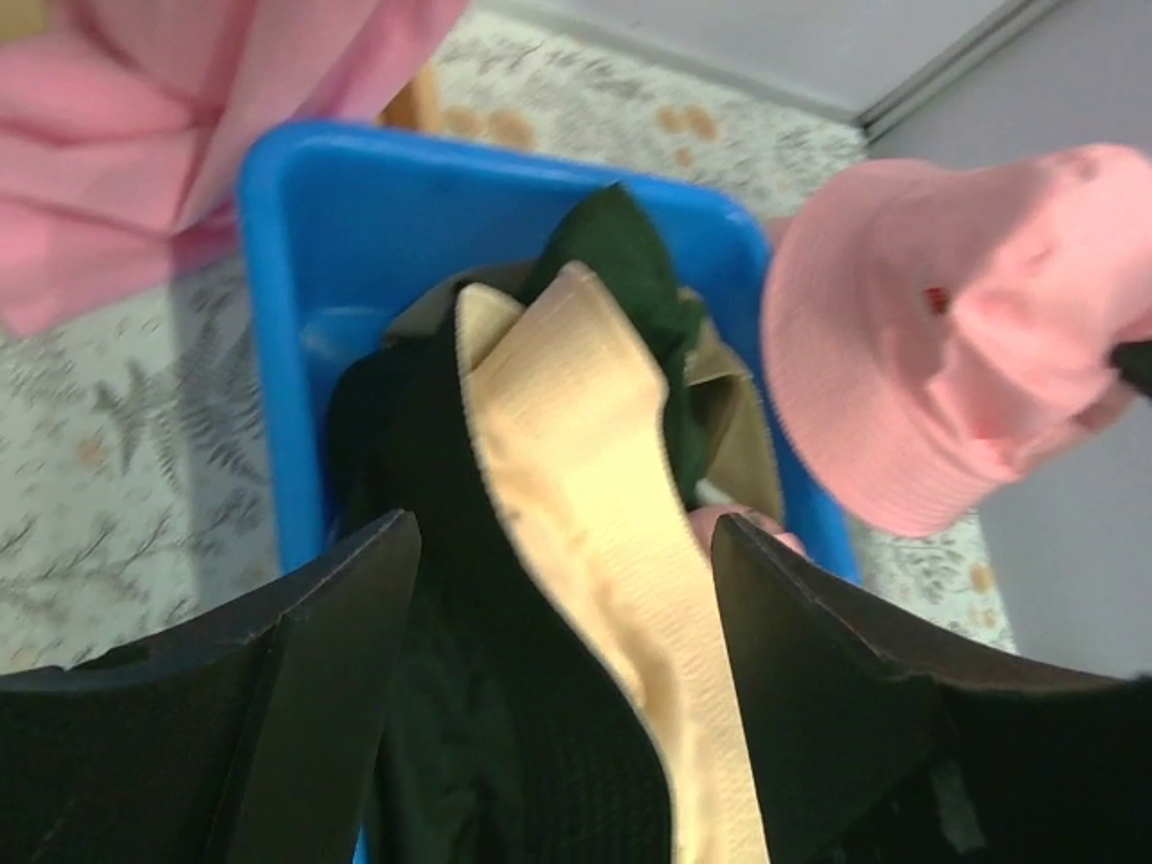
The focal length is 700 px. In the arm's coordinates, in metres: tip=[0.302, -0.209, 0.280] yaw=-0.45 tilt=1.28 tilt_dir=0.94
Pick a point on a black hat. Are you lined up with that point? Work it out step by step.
Black hat: at (450, 684)
Spot straight below the gripper: (305, 629)
Gap right in the picture: about 0.020 m
Gap up in the picture: about -0.030 m
Picture right, in the arm's axes = (cos(yaw), sin(yaw)) = (cos(-0.45), sin(-0.45)) = (0.900, -0.435)
Picture up, in the arm's axes = (-sin(yaw), cos(yaw)) = (0.435, 0.900)
Move = gap right * picture right + gap up * picture up = 0.020 * (0.900, -0.435) + (-0.030) * (0.435, 0.900) = (0.005, -0.036) m
New position = tip + move = (0.302, -0.209) + (0.005, -0.036) = (0.307, -0.245) m
Length of the move = sqrt(0.005^2 + (-0.036)^2) = 0.036 m
Lined up (within 0.02 m)? 0.036 >= 0.02, so no
